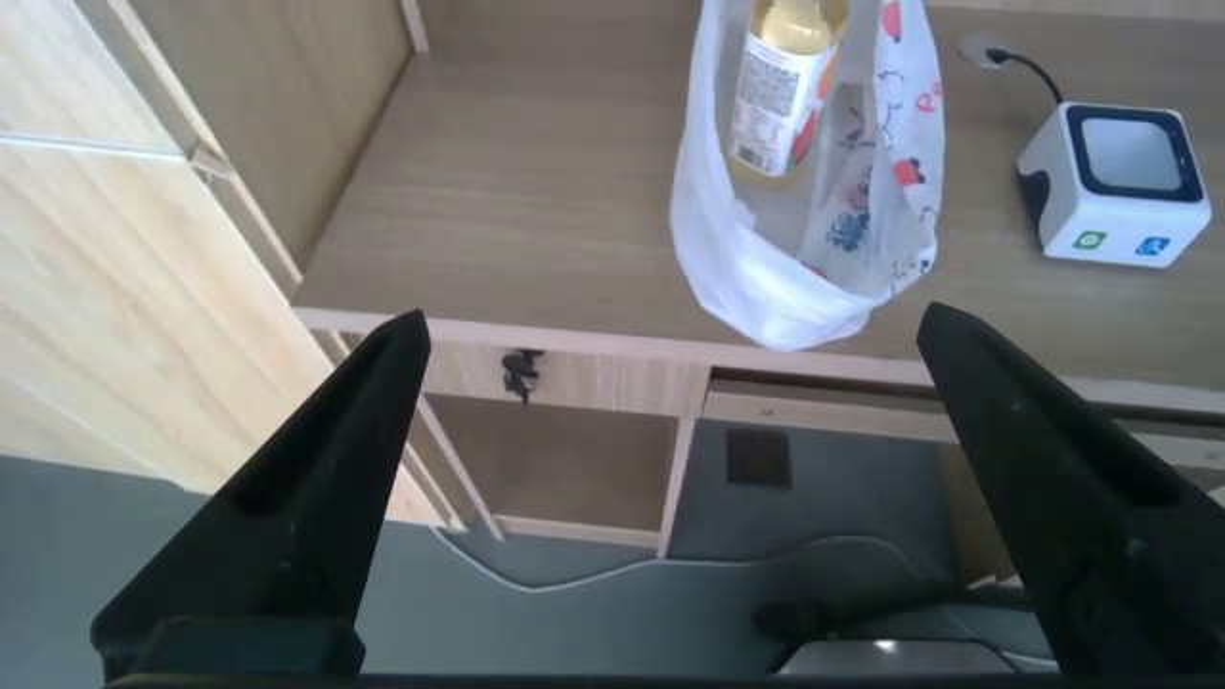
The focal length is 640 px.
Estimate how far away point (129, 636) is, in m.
0.07
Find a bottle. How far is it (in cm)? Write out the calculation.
Position in the image: (783, 87)
Edges: (739, 79), (823, 97)
Span in the image = √((823 - 739)² + (97 - 79)²) = 86 px
Physical span ≈ 6.5 cm
Depth = focal length · physical span / span in the image = 640 · 6.5 / 86 = 48.4 cm
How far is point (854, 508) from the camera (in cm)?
113.9
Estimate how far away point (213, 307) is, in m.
0.56
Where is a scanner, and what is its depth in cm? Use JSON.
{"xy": [1114, 177], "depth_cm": 47.6}
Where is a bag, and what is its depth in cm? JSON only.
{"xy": [804, 192], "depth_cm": 54.4}
